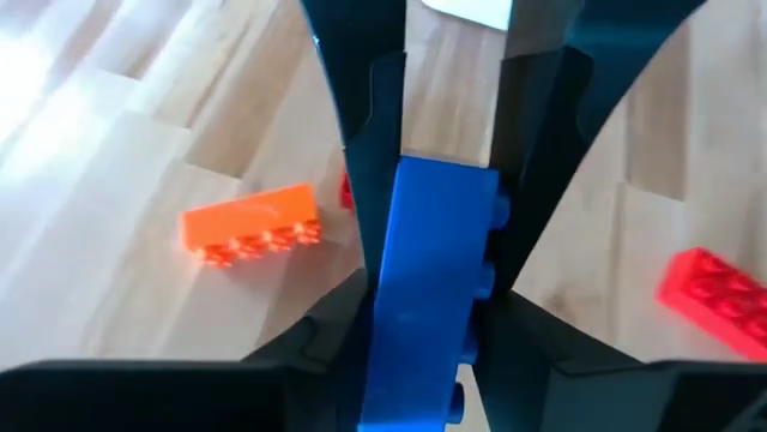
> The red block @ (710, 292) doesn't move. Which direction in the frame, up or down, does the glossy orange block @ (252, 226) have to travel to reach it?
Down
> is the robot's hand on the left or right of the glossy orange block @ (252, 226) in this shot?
Right
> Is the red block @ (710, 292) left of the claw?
Nope
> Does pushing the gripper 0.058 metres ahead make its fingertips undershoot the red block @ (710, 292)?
Yep
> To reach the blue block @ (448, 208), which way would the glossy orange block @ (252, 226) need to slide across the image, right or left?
Right
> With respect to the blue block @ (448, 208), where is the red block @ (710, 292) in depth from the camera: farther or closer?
Farther
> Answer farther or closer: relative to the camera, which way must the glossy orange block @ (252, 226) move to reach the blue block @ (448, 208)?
Closer
